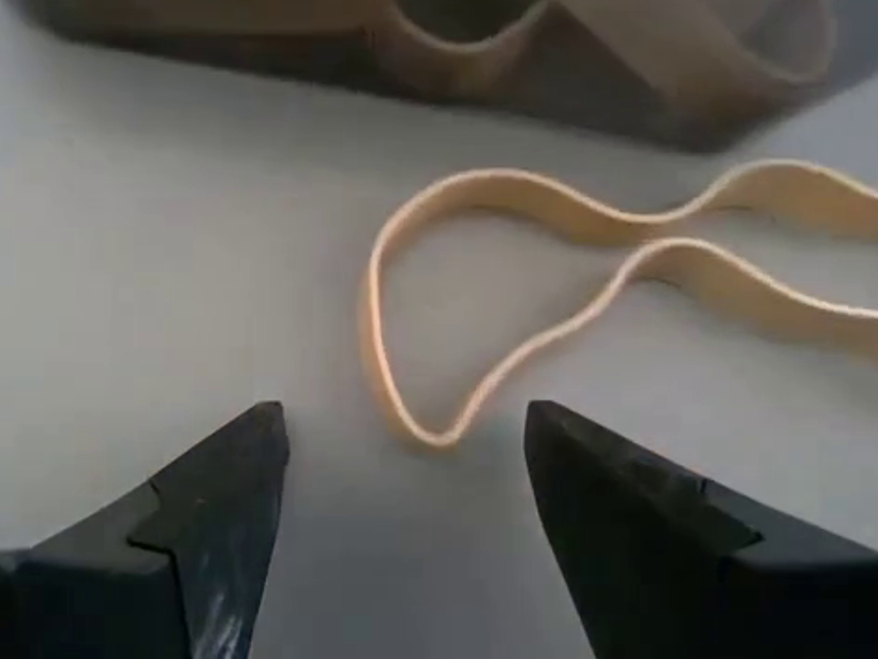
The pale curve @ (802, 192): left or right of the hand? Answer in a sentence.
With respect to the fingers, the pale curve @ (802, 192) is located on the right.
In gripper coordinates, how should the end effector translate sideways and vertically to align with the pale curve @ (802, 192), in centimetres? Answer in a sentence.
To line the gripper up with the pale curve @ (802, 192) in its own frame, it should move 8.7 centimetres to the right and 3.7 centimetres up.
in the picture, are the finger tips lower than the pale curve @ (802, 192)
Yes.
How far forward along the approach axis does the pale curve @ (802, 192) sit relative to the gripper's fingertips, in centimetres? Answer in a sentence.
The along-axis distance from the fingertips to the pale curve @ (802, 192) works out to 3.7 centimetres.
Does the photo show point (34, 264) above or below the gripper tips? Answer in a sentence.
Point (34, 264) appears above the gripper tips in the photo.
